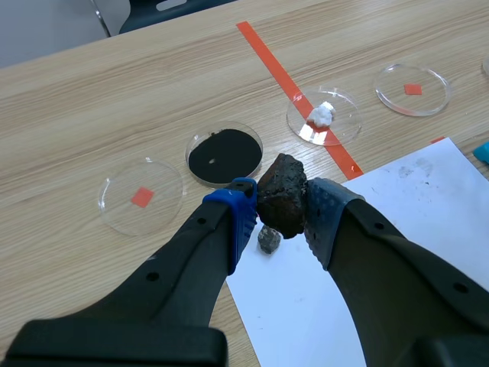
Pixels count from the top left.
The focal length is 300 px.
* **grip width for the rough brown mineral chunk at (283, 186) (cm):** 2.1
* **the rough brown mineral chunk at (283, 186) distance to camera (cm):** 12.4
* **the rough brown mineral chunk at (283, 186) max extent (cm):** 3.4
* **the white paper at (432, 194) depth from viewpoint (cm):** 31.2
